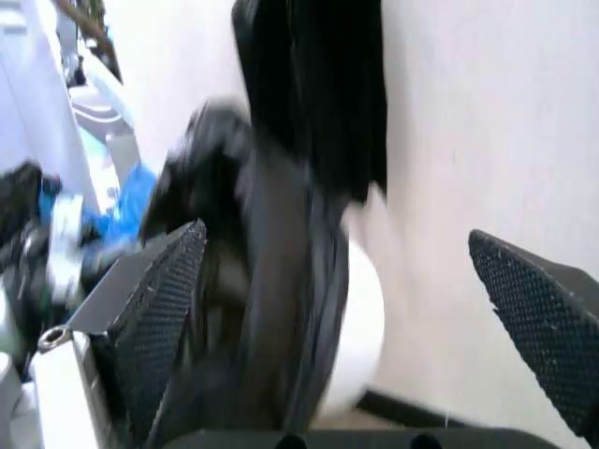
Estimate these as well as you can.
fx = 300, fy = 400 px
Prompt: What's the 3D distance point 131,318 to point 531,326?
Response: 11.1 centimeters

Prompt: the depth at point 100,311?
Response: 7.4 centimeters

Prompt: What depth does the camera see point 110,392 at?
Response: 6.9 centimeters

